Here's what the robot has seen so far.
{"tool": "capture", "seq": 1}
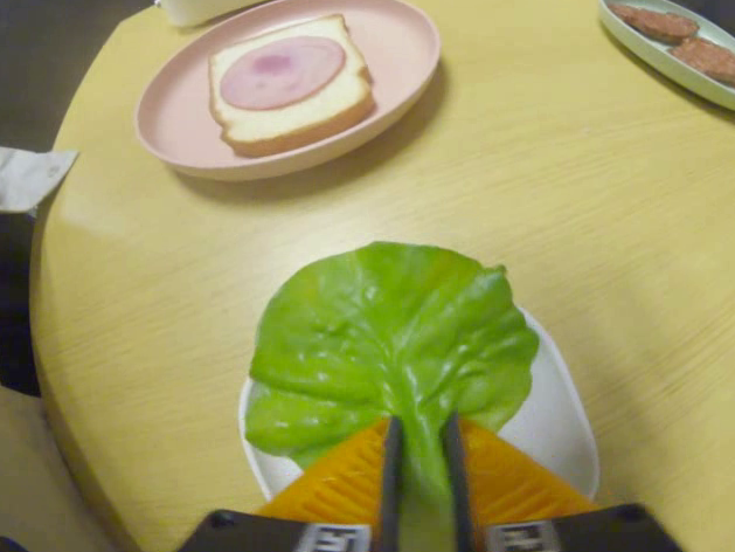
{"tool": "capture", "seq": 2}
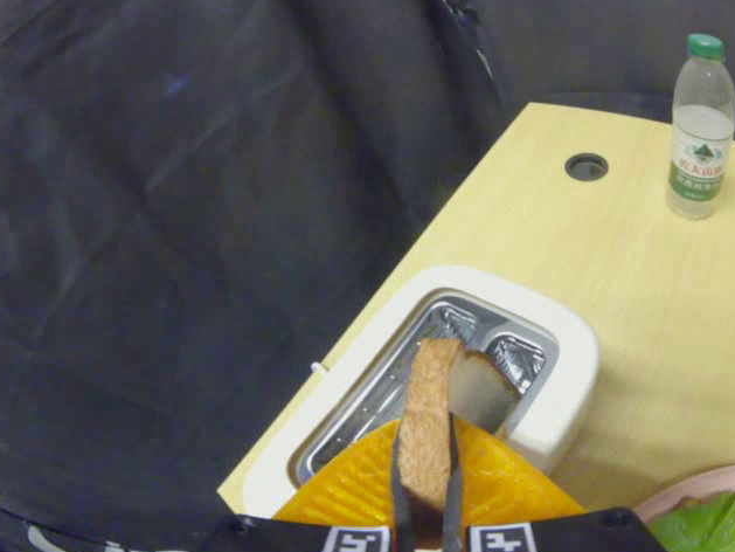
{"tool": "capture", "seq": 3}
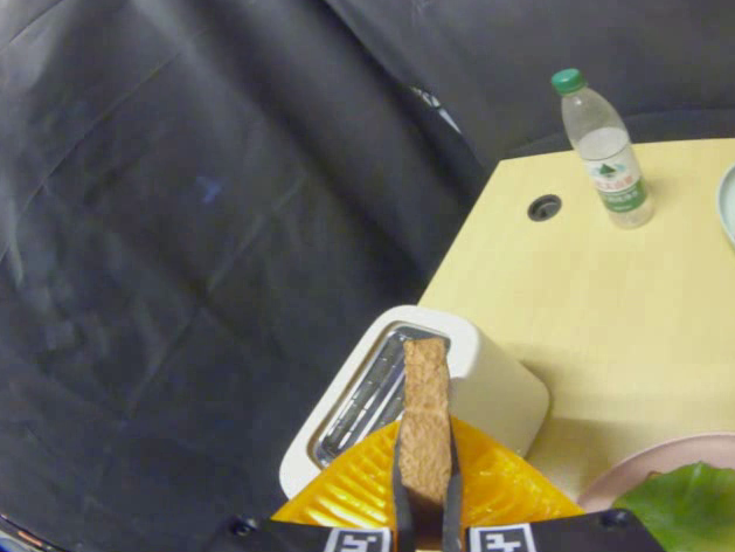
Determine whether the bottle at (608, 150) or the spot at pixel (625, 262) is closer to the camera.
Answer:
bottle at (608, 150)
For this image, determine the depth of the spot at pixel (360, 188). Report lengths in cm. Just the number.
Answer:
71.0
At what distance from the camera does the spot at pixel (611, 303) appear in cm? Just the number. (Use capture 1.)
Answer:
15.7
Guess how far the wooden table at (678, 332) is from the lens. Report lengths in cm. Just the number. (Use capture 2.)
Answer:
24.7
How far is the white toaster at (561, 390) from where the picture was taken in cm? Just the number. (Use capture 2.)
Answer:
13.3
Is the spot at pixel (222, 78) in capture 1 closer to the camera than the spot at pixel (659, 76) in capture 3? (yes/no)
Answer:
yes
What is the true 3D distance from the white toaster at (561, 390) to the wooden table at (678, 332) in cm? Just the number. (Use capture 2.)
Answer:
22.0
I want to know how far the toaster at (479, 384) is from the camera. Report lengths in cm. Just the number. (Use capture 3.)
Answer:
24.3
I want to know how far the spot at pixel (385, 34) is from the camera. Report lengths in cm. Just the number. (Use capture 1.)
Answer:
21.9
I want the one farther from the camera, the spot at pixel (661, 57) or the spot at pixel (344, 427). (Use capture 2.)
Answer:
spot at pixel (661, 57)
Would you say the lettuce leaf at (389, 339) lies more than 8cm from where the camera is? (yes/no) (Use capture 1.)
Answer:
yes
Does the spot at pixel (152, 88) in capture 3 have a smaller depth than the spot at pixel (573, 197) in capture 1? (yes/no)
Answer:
no
